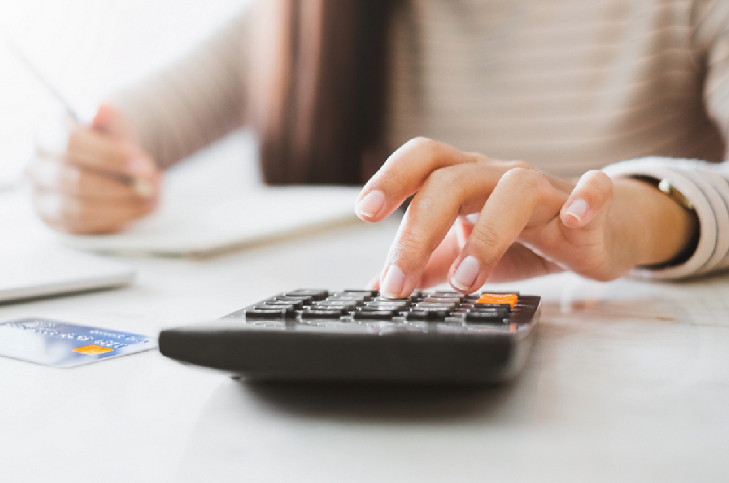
(1) Estimate how far from the lens the black calculator at x=366, y=338 is. Give it in meters. Digits only.
Solution: 0.27
